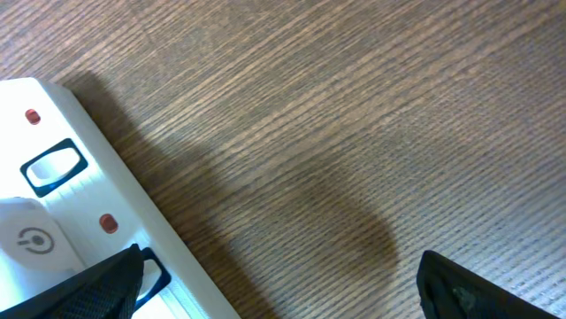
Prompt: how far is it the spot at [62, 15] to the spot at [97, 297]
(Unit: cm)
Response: 13.8 centimeters.

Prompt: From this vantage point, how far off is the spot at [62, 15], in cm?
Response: 13.9 centimeters.

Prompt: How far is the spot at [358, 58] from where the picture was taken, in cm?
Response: 11.6 centimeters.

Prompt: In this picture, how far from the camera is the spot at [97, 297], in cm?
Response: 7.3 centimeters.

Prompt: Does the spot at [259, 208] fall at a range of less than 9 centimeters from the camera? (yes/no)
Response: No.

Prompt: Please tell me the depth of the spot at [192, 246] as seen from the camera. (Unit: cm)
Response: 12.1 centimeters.

